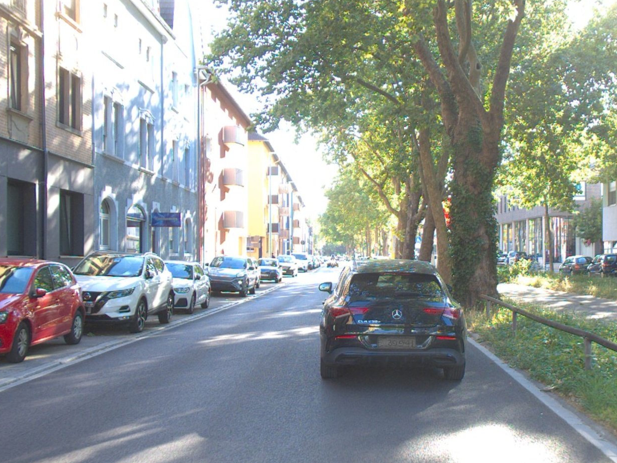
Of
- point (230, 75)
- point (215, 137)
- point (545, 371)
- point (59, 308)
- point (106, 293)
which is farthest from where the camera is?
point (215, 137)

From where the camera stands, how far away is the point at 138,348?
14.3 m

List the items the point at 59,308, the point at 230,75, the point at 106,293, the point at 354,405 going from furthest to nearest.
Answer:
1. the point at 230,75
2. the point at 106,293
3. the point at 59,308
4. the point at 354,405

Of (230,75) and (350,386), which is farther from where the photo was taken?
(230,75)

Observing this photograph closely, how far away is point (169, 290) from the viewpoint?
19.3 meters

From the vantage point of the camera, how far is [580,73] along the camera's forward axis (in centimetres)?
2625

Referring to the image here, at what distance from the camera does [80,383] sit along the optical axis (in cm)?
1030

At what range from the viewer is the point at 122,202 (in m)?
32.0

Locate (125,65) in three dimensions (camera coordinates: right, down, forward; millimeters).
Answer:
(-7181, -6217, 32490)

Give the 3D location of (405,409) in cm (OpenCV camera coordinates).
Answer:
(96, 169, 796)

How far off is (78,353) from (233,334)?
3.53m

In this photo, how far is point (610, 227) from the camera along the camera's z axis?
6417cm

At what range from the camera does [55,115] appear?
25.0 meters

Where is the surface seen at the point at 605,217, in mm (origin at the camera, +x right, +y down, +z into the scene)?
(24741, -1181, 65710)

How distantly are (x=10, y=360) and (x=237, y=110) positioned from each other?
48980 millimetres

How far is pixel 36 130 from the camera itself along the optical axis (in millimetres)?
23877

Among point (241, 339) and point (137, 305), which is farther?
point (137, 305)

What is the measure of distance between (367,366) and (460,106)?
11.3 m

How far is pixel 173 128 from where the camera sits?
1607 inches

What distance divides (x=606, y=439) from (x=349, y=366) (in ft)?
9.85

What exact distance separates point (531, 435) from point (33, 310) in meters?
8.48

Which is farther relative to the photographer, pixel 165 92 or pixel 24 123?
pixel 165 92

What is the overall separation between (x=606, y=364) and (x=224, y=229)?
47352mm
